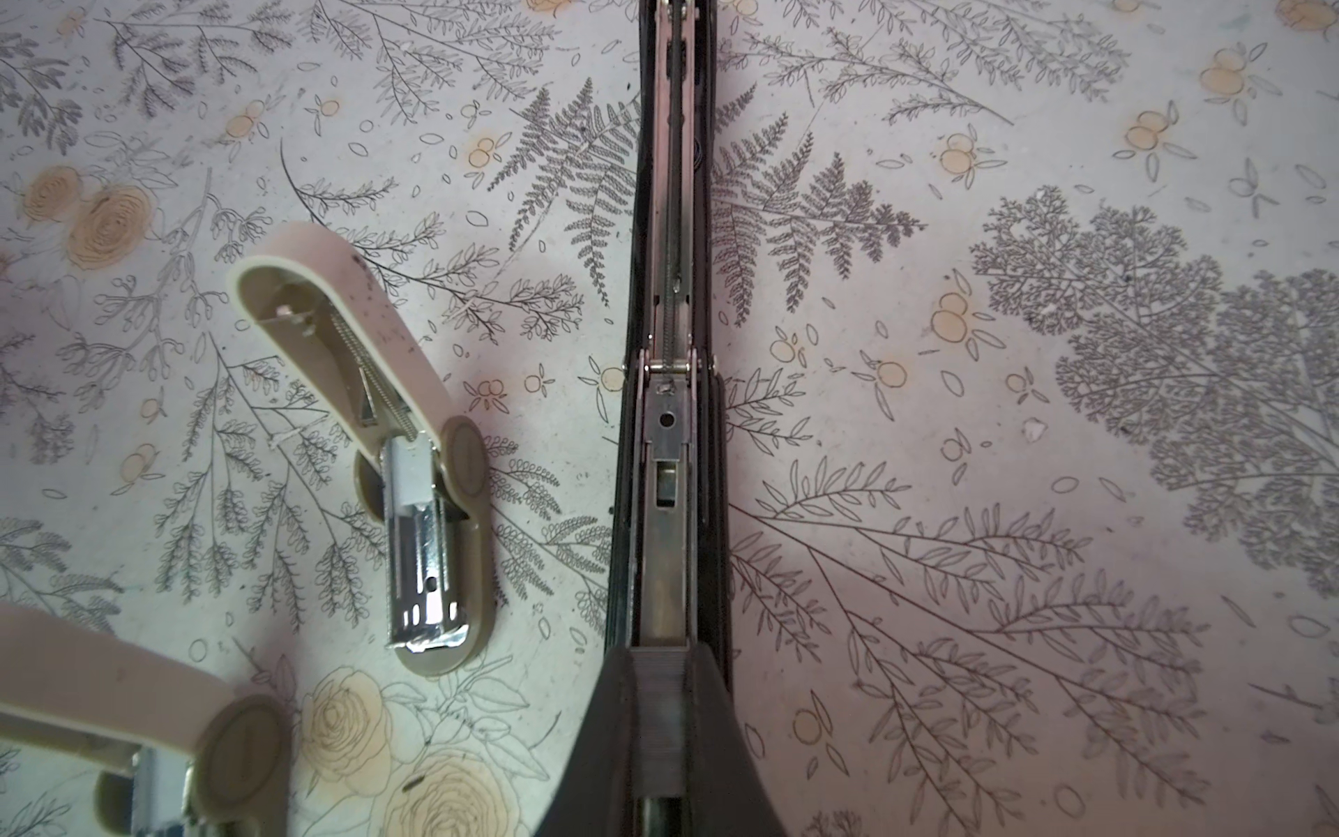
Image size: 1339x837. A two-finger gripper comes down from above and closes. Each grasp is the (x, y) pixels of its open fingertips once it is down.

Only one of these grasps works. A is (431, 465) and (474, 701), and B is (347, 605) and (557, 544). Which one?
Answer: B

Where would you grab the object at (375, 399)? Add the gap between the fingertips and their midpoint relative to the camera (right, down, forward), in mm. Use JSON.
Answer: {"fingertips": [[245, 401], [489, 355]], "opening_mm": 64, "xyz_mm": [-74, -7, 117]}

